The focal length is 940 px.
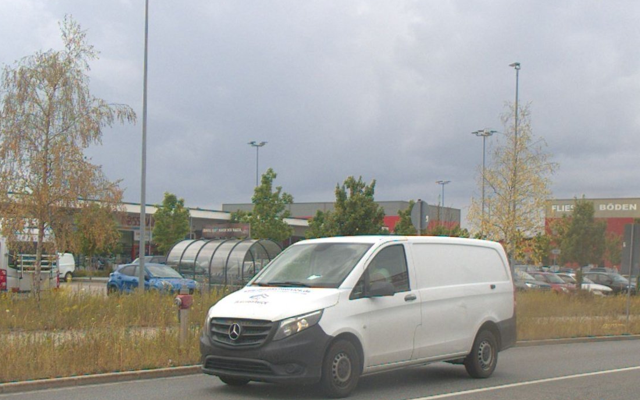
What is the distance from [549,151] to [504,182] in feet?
10.5

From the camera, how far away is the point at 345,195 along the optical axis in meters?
36.4

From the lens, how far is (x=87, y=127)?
20253 millimetres

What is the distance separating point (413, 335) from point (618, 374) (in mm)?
3475

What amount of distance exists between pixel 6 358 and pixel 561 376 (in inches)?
289

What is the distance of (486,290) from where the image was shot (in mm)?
13140

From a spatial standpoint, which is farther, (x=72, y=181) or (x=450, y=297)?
(x=72, y=181)

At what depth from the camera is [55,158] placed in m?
19.5

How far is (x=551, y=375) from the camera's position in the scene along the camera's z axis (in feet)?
43.0

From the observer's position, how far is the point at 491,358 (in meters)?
13.4

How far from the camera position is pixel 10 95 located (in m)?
20.7

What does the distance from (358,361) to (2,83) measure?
1158 cm

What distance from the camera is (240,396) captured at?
413 inches

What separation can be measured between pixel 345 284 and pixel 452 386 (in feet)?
6.37

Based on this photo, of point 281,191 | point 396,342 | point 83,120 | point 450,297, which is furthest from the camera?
point 281,191

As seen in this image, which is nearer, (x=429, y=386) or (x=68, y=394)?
(x=68, y=394)

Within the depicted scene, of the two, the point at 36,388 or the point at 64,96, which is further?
the point at 64,96

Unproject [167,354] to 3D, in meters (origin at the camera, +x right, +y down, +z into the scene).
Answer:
(-2.20, 2.12, 13.37)

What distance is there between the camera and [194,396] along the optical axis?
10.5 m

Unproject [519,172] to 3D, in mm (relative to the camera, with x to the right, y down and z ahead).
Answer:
(7002, -930, 33299)

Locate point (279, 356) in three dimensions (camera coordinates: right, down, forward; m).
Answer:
(-0.47, 1.73, 10.79)

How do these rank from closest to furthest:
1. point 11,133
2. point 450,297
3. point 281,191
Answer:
point 450,297, point 11,133, point 281,191

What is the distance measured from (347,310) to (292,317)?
650 millimetres
